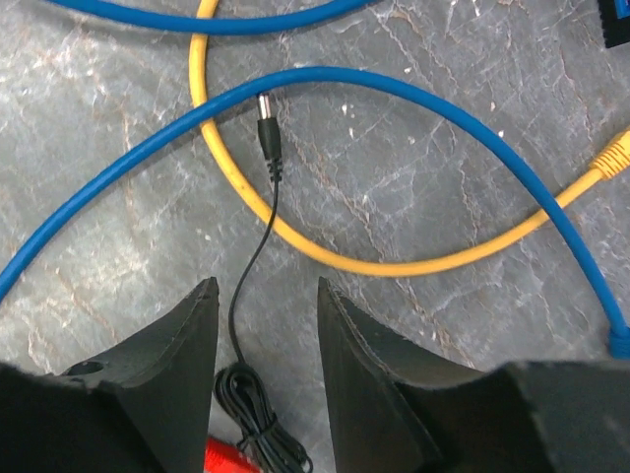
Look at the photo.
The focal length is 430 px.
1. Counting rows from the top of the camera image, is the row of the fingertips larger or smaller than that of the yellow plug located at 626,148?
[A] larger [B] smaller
[A] larger
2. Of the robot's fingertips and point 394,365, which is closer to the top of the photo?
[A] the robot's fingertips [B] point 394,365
[A] the robot's fingertips
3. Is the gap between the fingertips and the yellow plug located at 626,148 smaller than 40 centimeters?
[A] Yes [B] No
[A] Yes
